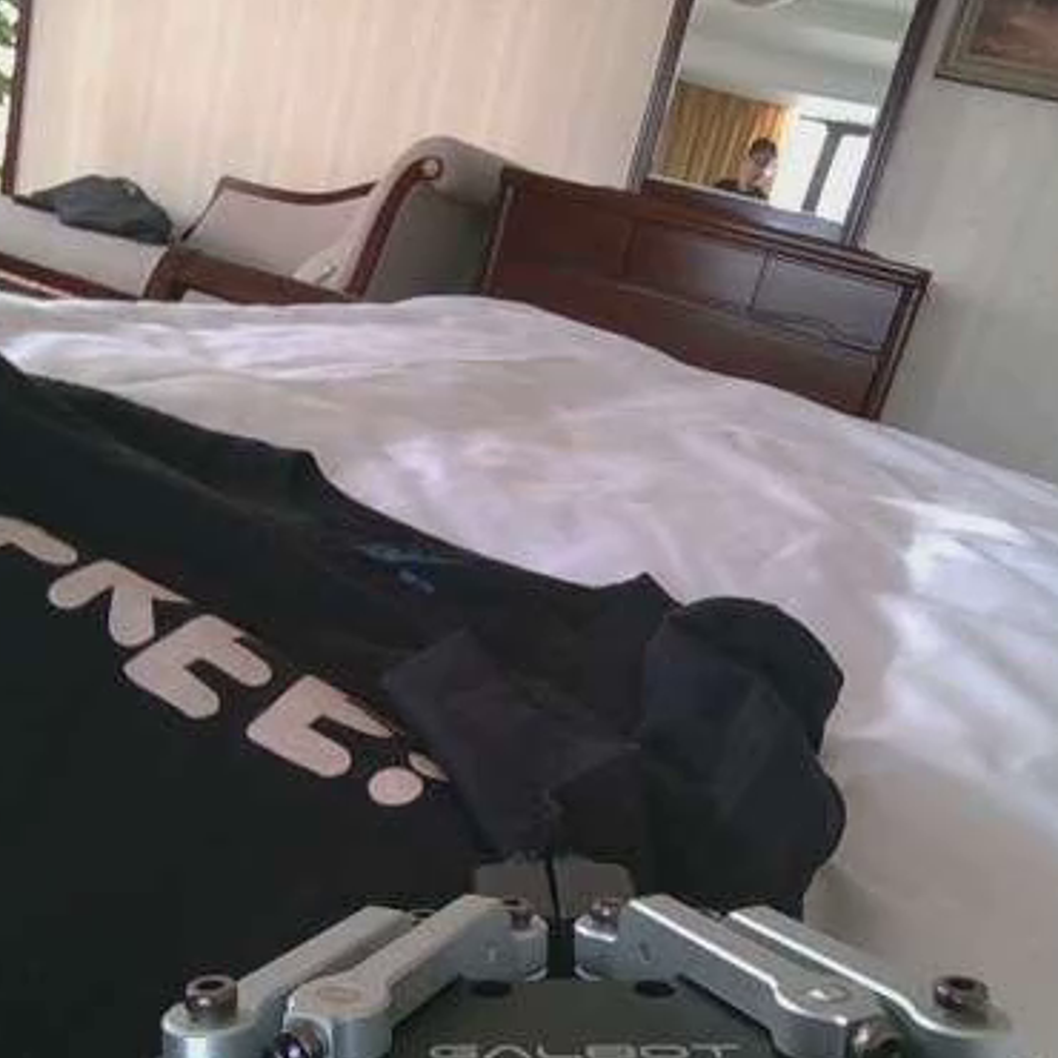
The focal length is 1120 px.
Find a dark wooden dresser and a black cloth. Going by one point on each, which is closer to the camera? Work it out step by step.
Dark wooden dresser: pixel (747, 301), depth ≈ 291.2 cm
Black cloth: pixel (112, 204), depth ≈ 350.1 cm
Depths: 291.2 < 350.1
Closer: dark wooden dresser
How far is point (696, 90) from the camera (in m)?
3.23
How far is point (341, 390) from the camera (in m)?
0.72
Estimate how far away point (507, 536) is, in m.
0.53
